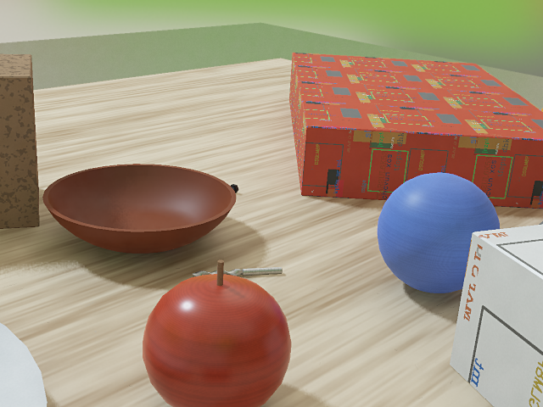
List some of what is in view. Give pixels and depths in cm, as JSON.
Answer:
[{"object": "box", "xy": [411, 128], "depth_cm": 54.5}, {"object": "bowl", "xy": [139, 206], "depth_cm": 49.8}]

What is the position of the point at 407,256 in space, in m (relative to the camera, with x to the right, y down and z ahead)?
(0.071, 0.028, 0.392)

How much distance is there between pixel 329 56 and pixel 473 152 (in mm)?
305

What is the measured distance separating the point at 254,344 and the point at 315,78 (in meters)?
0.45

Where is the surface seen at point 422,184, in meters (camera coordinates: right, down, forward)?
(0.080, -0.010, 0.399)

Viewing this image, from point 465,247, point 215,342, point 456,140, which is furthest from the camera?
point 456,140

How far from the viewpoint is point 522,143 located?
0.54m

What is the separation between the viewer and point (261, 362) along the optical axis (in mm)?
281

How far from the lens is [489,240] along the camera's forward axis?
1.043ft

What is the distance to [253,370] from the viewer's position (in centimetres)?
27.9

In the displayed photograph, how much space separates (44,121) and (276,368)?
0.48 m

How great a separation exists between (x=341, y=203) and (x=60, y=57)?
4338 mm

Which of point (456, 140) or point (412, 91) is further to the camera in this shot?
point (412, 91)

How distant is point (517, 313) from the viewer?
0.993 ft

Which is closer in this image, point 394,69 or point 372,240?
point 372,240

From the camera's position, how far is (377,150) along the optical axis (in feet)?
1.77

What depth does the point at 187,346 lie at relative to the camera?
0.28m

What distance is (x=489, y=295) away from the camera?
0.32 m
